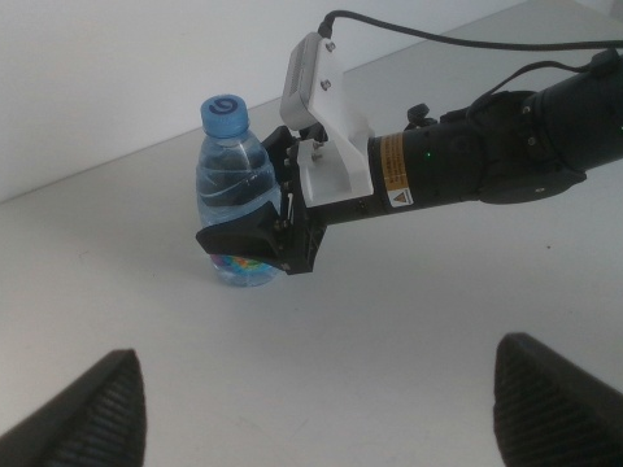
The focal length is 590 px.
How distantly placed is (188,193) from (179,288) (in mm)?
120

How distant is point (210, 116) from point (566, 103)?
21.2cm

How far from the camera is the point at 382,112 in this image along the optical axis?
0.652m

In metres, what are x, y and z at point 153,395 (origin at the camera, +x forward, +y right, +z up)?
(0.431, -0.116, -0.119)

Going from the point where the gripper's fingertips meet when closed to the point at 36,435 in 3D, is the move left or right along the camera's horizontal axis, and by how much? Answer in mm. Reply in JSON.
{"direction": "left", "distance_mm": 42}

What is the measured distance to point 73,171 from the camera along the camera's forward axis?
0.605 metres

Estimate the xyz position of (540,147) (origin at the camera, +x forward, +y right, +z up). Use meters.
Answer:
(0.348, 0.135, 0.051)

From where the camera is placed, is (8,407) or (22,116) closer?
(8,407)

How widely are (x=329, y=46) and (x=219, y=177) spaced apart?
0.113 meters

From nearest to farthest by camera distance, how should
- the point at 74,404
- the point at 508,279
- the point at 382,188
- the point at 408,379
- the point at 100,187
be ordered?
the point at 74,404 < the point at 382,188 < the point at 408,379 < the point at 508,279 < the point at 100,187

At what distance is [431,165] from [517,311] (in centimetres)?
15.8

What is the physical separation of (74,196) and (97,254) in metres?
0.093

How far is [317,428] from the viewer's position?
1.322ft

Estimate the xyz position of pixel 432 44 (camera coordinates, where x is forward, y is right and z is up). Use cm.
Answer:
(73.9, 15.2, 23.6)

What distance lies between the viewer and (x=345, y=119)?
365mm

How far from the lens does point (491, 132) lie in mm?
359

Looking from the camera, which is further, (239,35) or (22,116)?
(239,35)

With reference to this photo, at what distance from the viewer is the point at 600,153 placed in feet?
1.091

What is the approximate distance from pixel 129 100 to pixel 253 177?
244mm

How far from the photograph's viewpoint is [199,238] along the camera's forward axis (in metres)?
0.435

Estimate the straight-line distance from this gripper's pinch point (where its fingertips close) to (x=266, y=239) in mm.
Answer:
298

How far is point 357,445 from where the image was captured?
1.289ft

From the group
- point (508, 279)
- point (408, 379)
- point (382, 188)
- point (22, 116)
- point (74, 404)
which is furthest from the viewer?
point (22, 116)

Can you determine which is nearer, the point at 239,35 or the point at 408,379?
the point at 408,379

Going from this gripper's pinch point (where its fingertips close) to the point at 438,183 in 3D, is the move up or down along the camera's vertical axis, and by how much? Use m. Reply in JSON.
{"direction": "up", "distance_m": 0.061}

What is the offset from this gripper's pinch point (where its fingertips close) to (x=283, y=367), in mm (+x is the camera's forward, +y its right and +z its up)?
(319, -24, -71)

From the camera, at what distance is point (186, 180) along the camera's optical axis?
596mm
